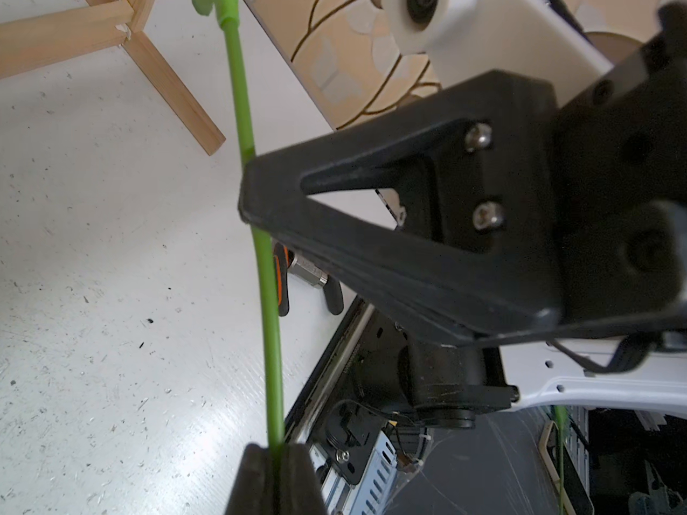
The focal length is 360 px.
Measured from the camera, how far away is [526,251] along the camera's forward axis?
9.5cm

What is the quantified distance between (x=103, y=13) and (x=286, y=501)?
377 millimetres

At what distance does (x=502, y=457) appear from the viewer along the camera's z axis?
0.577 m

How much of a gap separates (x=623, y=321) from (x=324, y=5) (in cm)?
58.8

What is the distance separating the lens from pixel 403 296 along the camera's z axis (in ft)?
0.329

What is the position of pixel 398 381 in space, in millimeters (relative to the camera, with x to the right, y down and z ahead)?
(49, 110, 360)

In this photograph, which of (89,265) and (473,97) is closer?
(473,97)

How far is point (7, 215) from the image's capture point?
0.720ft

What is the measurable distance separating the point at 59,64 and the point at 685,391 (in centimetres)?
56.1

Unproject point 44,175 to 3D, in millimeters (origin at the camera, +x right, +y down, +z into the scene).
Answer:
(-233, -60, 244)

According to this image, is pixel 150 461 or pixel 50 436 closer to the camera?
pixel 50 436

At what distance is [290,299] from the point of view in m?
0.383

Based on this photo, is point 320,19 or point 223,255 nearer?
point 223,255

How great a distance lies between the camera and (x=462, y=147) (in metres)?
0.106

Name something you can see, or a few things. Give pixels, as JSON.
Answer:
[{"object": "white tulip", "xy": [267, 294]}]

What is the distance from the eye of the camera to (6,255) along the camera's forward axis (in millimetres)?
213

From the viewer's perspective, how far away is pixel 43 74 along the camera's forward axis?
0.864 feet

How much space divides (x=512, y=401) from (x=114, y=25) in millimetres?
455
